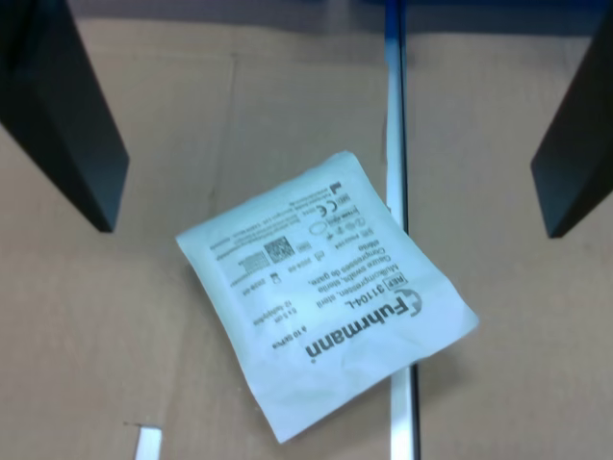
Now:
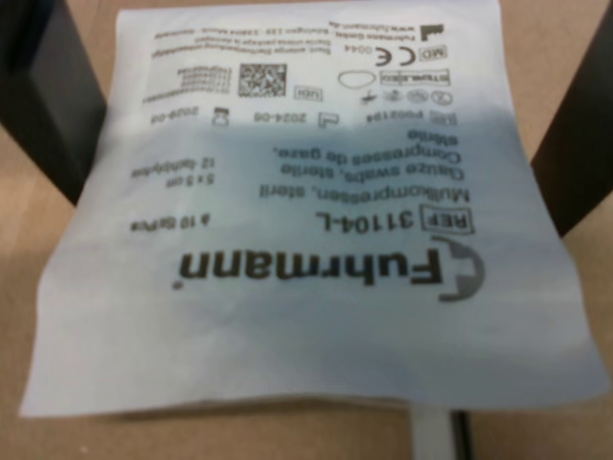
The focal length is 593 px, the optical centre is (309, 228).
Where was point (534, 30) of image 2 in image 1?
[474, 172]
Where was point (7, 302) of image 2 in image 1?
[195, 314]
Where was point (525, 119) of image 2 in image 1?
[463, 229]
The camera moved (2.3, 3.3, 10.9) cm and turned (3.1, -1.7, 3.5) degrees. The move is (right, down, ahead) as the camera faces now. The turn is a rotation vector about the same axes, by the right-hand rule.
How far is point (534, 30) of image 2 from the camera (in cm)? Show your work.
In image 1: (474, 172)
Lens distortion: small
With the camera's turn undone = (474, 172) rotated by (-3.1, 1.7, -3.5) degrees = (490, 193)
Disparity in y = 193 - 30 = 163 px
Pixels from centre = 193 - 228 = -35 px
Depth = (focal length * move down - pixels from centre * move ahead) / disparity = (593 * 3.3 - (-35) * 10.9) / 163 = (1956.9 - (-381.5)) / 163 = 2338.4 / 163 = 14.3 cm
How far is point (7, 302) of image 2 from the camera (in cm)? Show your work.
In image 1: (195, 314)
Lens distortion: small
With the camera's turn undone = (195, 314) rotated by (-3.1, 1.7, -3.5) degrees = (219, 353)
Disparity in x = 219 - 7 = 212 px
Pixels from centre = 219 - 309 = -90 px
Depth = (focal length * move right - pixels from centre * move ahead) / disparity = (593 * 2.3 - (-90) * 10.9) / 212 = (1363.9 - (-981)) / 212 = 2344.9 / 212 = 11.1 cm
